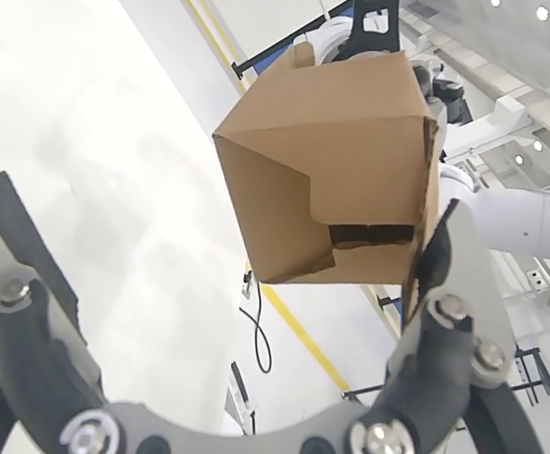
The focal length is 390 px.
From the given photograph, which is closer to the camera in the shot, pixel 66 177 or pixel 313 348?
pixel 66 177

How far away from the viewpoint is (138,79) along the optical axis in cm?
53.3

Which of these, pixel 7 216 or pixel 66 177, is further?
pixel 66 177

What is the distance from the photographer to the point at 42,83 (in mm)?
361

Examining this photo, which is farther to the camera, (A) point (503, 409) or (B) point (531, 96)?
(B) point (531, 96)

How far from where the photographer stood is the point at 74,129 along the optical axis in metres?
0.38

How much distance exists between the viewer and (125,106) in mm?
485

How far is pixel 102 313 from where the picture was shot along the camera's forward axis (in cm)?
34.8

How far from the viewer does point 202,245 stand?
1.809ft

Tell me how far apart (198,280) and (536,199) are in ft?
1.46

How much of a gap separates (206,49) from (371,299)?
9.255ft

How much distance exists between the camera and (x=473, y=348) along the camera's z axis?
84 millimetres

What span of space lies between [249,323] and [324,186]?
5.767ft

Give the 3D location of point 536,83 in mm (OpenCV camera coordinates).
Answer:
(3915, -2133, 5760)

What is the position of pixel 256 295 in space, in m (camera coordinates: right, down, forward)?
(-0.095, 0.339, 1.985)

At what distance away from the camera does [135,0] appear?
192.6 cm

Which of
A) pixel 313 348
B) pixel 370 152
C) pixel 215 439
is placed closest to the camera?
pixel 215 439

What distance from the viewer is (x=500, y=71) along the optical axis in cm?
605.0

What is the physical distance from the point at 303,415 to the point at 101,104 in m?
1.89

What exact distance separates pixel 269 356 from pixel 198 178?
4.734 ft

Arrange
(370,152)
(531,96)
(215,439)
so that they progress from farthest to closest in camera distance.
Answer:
(531,96) → (370,152) → (215,439)

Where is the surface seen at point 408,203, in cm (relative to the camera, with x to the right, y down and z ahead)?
(4.3, -0.7, 12.7)

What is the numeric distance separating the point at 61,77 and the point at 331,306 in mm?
2722
